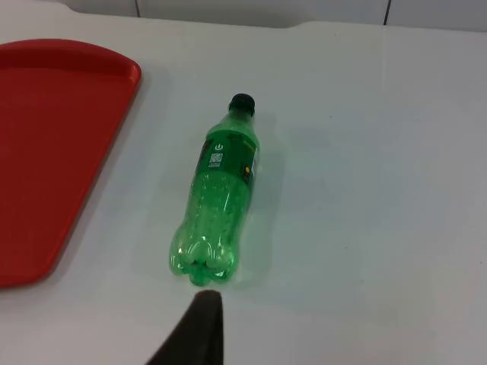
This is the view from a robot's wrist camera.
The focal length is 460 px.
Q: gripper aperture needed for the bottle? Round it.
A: 0.06 m
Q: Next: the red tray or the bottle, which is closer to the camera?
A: the bottle
